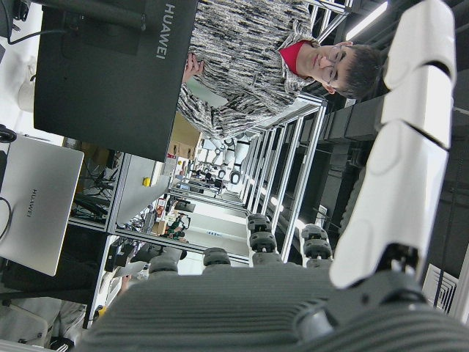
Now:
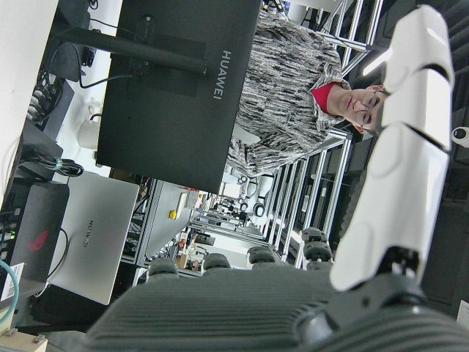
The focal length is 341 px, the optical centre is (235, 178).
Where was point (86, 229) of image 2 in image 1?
[30, 198]
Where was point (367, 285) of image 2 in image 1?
on the gripper
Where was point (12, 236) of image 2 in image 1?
out of view
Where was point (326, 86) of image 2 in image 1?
[295, 45]
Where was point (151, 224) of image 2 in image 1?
[121, 191]
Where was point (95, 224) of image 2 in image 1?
[39, 193]
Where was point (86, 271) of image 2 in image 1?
[31, 243]
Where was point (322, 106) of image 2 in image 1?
[291, 67]
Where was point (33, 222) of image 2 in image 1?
out of view
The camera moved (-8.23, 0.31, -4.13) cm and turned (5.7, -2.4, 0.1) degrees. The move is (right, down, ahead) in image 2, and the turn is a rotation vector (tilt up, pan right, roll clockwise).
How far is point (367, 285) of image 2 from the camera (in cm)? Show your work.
Match in image 1: it moves with the camera, so can't triangulate
Estimated depth ~ 7.9 cm
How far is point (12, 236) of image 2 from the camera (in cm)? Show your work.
Match in image 1: out of view, so can't triangulate
Estimated depth ~ 66.9 cm
